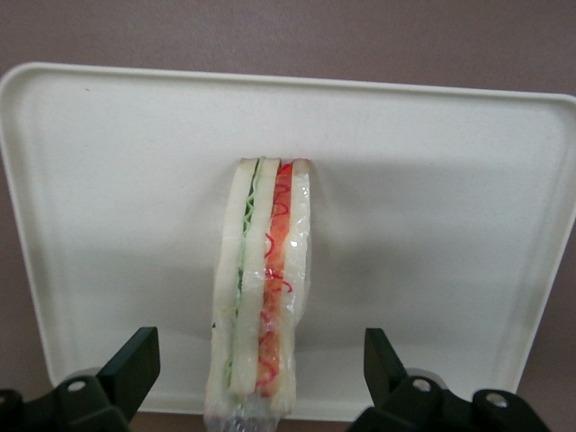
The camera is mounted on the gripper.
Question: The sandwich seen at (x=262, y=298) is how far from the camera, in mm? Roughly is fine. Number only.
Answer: 178

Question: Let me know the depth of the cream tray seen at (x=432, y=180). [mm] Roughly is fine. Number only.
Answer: 236

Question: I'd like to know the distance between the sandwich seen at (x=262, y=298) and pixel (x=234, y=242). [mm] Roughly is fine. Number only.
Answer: 32

